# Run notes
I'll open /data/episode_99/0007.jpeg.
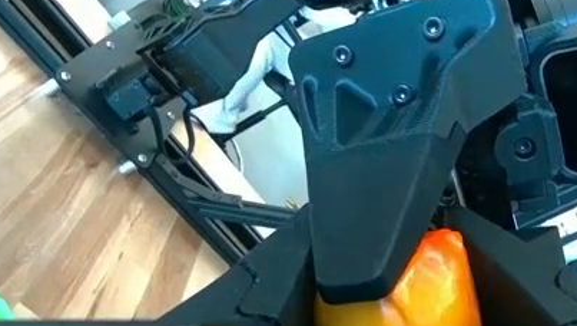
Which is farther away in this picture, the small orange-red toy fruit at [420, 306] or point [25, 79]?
Point [25, 79].
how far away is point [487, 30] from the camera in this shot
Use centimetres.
10.6 cm.
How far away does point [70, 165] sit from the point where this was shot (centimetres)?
44.8 cm.
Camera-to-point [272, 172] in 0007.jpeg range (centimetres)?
295.8 cm.
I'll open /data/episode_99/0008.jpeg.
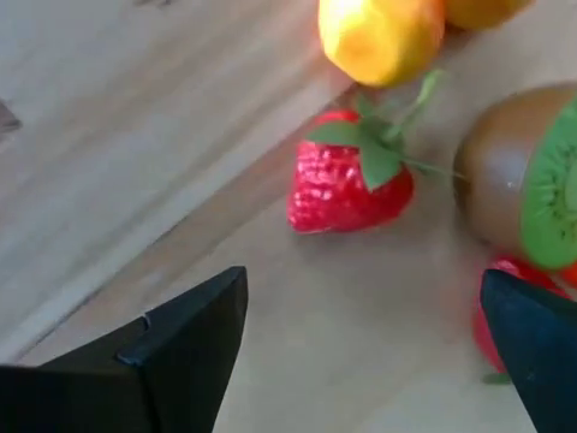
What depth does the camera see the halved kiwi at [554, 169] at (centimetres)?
8.4 cm.
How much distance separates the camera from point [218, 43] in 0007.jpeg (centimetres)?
45.1 cm.
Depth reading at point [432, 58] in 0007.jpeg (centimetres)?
11.5 cm.
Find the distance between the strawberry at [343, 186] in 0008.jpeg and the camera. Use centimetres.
9.0 cm.
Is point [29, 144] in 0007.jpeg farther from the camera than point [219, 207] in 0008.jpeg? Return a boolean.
True
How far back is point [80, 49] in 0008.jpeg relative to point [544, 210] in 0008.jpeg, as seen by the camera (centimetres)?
2.0 cm.
